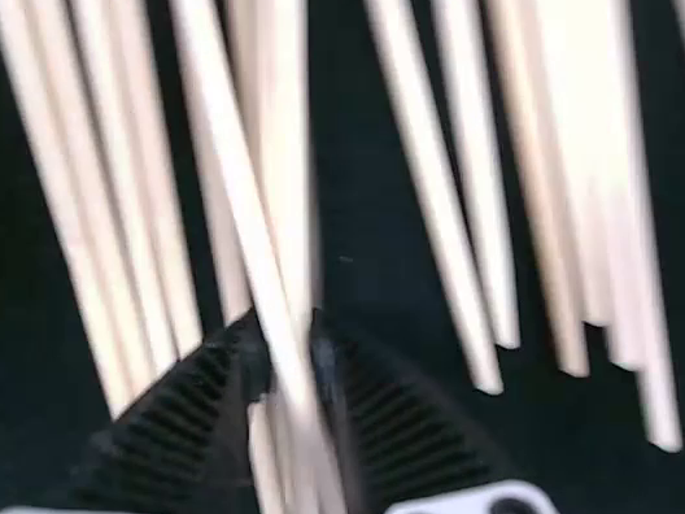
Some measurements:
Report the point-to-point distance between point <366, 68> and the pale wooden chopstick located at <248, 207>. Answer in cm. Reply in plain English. The distance from point <366, 68> to the pale wooden chopstick located at <248, 207> is 3.8 cm.
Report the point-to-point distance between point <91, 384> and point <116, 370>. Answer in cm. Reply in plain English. The distance from point <91, 384> to point <116, 370> is 0.7 cm.
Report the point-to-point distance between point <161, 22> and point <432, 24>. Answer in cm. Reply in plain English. The distance from point <161, 22> to point <432, 24> is 5.4 cm.
